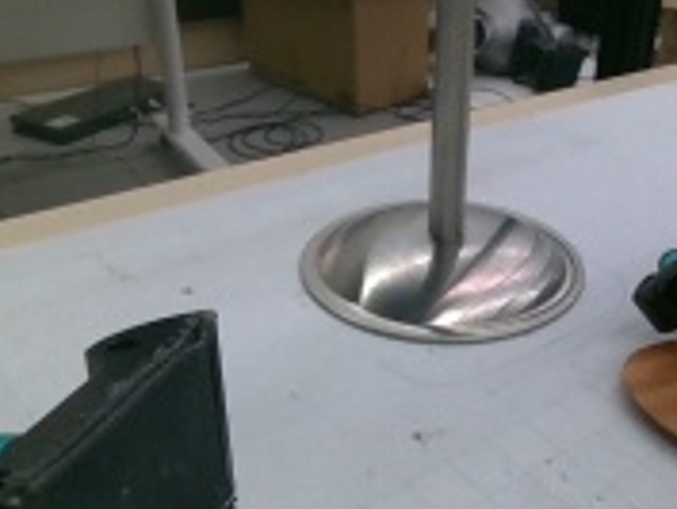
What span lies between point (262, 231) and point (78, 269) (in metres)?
0.10

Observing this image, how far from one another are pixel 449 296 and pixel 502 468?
11.7 cm

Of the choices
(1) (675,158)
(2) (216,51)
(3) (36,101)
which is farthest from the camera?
(2) (216,51)

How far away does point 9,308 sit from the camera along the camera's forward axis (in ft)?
1.39

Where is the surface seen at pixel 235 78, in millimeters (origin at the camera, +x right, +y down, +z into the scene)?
(-297, -534, 2687)

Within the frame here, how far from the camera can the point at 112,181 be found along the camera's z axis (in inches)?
80.14

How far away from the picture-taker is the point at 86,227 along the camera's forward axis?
19.38 inches

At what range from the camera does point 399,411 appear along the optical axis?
0.34 metres

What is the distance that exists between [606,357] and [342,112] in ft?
6.95

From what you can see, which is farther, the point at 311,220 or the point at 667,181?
the point at 667,181

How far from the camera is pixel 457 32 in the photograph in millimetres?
381

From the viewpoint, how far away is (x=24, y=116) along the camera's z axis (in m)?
2.29

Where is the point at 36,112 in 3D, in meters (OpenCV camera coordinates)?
(-0.741, -0.351, 2.298)

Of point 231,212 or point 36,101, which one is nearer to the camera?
point 231,212

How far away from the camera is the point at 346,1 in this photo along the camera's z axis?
2.25m

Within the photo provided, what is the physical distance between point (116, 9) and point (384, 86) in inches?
28.79

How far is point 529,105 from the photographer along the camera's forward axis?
670 mm

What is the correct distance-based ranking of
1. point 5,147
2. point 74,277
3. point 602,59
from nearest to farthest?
1. point 74,277
2. point 602,59
3. point 5,147

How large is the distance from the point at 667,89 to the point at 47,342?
54.9 centimetres

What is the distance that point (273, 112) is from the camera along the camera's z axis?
243.4 cm

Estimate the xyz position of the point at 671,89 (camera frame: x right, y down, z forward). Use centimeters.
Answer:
(29.3, -14.7, 70.4)

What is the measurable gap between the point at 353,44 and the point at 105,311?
1975 mm

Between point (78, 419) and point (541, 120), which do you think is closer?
point (78, 419)
